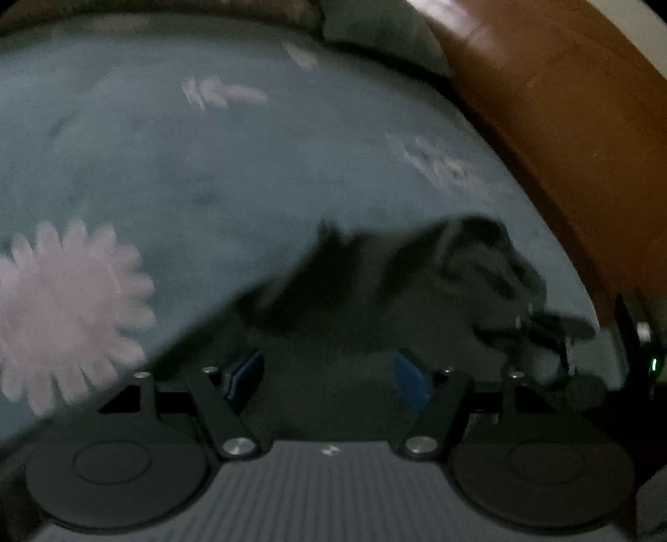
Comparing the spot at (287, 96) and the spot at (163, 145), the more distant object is the spot at (287, 96).
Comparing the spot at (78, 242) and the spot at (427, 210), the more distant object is the spot at (427, 210).
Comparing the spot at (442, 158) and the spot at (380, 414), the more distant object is the spot at (442, 158).
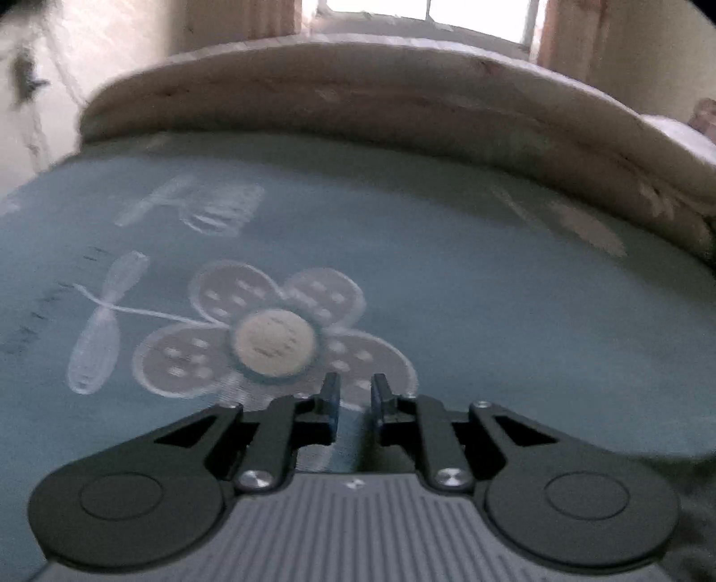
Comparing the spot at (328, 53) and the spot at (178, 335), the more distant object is the spot at (328, 53).
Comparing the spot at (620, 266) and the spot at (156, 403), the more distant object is the spot at (620, 266).
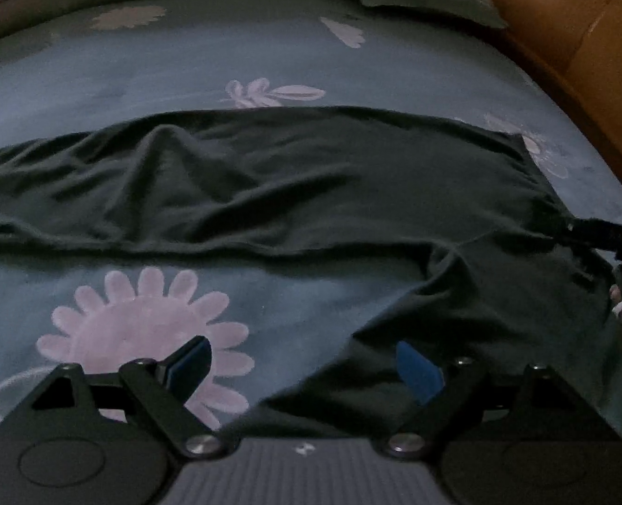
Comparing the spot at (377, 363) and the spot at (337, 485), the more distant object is the spot at (377, 363).
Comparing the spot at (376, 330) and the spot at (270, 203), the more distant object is the spot at (270, 203).
